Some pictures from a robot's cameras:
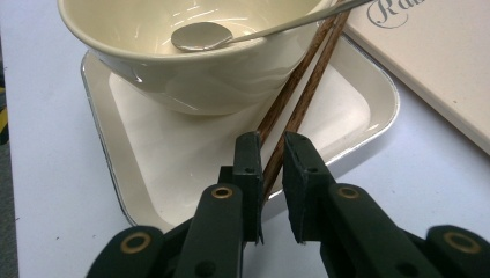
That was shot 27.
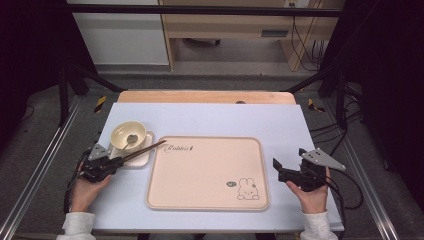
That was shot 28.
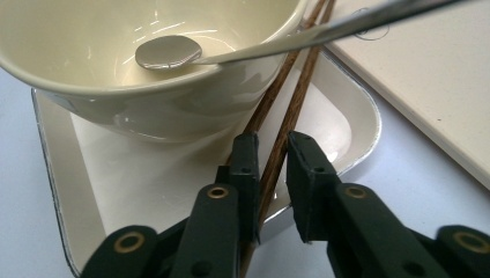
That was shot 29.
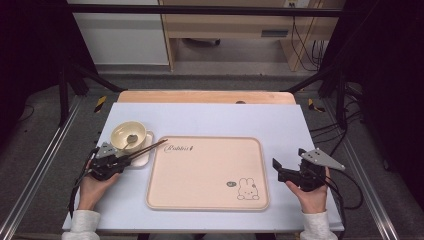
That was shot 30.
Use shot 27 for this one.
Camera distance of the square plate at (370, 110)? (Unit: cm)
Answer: That's 14.3 cm.
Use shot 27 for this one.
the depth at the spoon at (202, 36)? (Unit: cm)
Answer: Depth: 15.4 cm.
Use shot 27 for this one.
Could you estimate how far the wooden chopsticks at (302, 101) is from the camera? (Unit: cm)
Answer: Its depth is about 14.1 cm.
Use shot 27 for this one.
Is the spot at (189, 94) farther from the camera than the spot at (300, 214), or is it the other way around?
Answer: The spot at (189, 94) sits farther back.
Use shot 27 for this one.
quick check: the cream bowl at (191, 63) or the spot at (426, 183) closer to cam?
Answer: The cream bowl at (191, 63) is nearer the lens.
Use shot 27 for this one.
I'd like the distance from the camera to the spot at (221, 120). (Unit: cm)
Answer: The depth is 14.6 cm.
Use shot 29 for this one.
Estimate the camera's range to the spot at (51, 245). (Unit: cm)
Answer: It's 11.1 cm away.
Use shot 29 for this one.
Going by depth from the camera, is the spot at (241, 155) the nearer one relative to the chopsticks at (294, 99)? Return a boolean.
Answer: True
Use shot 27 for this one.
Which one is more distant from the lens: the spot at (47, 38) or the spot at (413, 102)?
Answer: The more distant is the spot at (47, 38).
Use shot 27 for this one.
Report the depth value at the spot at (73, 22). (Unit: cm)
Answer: 9.5 cm, roughly.
